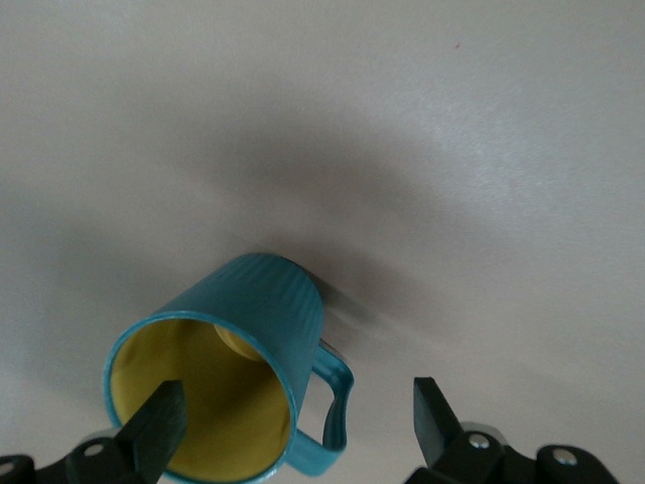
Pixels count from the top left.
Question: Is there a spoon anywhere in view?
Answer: No, there isn't.

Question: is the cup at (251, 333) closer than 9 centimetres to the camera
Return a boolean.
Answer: False

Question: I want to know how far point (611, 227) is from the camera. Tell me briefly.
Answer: Approximately 20.7 centimetres.

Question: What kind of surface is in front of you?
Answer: It is a plain, smooth, pale grey or off-white surface.

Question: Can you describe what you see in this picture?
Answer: A blue mug with a yellow inside lies on its side on a plain pale surface, with one of your black gripper fingers reaching over its opening and the other off to the right.

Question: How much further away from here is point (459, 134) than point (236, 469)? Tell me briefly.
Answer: Approximately 4.3 centimetres.

